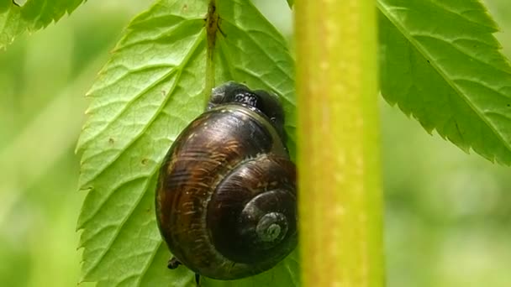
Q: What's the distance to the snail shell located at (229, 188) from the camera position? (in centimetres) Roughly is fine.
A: Approx. 16 centimetres
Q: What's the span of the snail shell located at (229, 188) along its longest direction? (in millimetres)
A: Approx. 23 millimetres
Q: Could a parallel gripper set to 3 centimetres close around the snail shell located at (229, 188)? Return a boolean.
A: True
